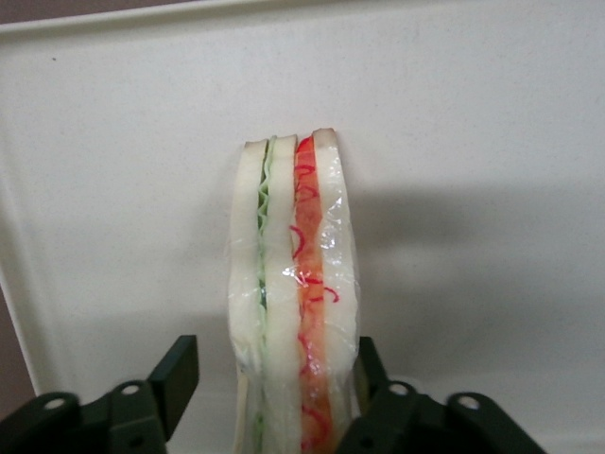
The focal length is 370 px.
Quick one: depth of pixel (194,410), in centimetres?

22.9 centimetres.

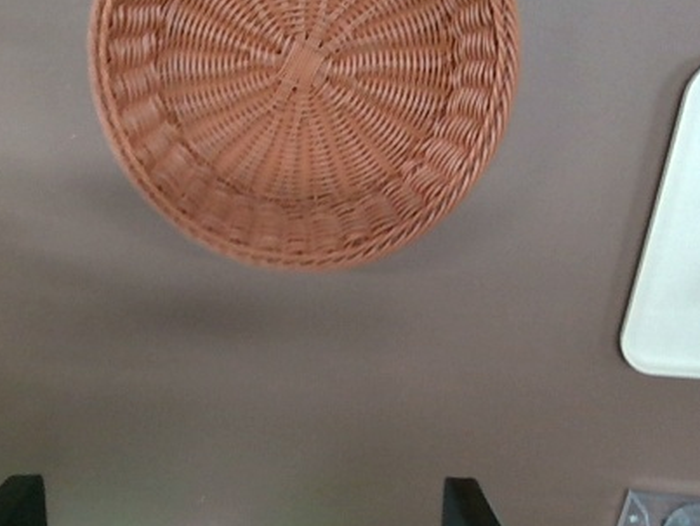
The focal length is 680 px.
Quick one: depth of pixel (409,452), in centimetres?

63.0 centimetres.

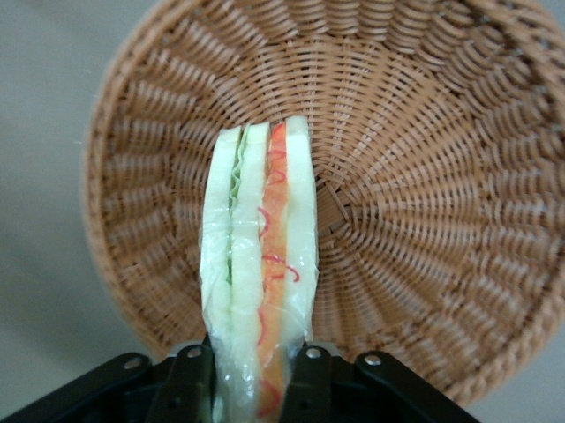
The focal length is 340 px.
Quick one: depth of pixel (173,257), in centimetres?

25.4 centimetres.

